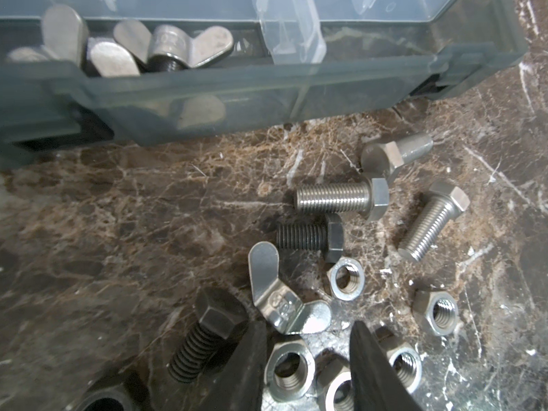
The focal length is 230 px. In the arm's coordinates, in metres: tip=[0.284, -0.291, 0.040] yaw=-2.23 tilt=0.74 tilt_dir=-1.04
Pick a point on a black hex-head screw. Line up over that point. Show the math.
Black hex-head screw: pixel (209, 338)
Spot straight below the gripper: (295, 323)
Offset right in the picture ~ -0.039 m
Offset up in the picture ~ -0.001 m
Picture right, in the arm's axes = (cos(yaw), sin(yaw)) = (cos(-2.23), sin(-2.23)) = (-0.612, -0.790)
Picture up, in the arm's axes = (-sin(yaw), cos(yaw)) = (0.790, -0.612)
Move = offset right * picture right + offset up * picture up = -0.039 * (-0.612, -0.790) + (-0.001) * (0.790, -0.612) = (0.023, 0.031) m
New position = tip + move = (0.284, -0.291) + (0.023, 0.031) = (0.307, -0.260) m
Length of the move = sqrt(0.023**2 + 0.031**2) = 0.039 m
Lined up before moving (within 0.02 m)? 0.039 >= 0.02, so no
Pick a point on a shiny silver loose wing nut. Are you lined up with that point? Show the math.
Shiny silver loose wing nut: pixel (283, 291)
Spot straight below the gripper: (295, 323)
Offset right in the picture ~ -0.007 m
Offset up in the picture ~ 0.014 m
Picture right, in the arm's axes = (cos(yaw), sin(yaw)) = (cos(-2.23), sin(-2.23)) = (-0.612, -0.790)
Picture up, in the arm's axes = (-sin(yaw), cos(yaw)) = (0.790, -0.612)
Move = offset right * picture right + offset up * picture up = -0.007 * (-0.612, -0.790) + 0.014 * (0.790, -0.612) = (0.015, -0.003) m
New position = tip + move = (0.284, -0.291) + (0.015, -0.003) = (0.299, -0.294) m
Length of the move = sqrt(0.015**2 + (-0.003)**2) = 0.015 m
Lined up (within 0.02 m)? 0.015 < 0.02, so yes
